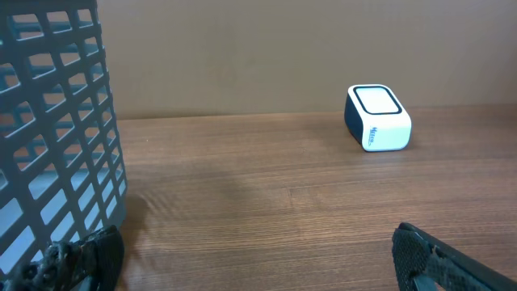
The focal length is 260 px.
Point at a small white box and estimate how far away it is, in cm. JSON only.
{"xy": [377, 120], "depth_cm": 45.0}
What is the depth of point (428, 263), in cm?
7.3
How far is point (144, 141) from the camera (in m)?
0.521
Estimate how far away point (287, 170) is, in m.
0.429
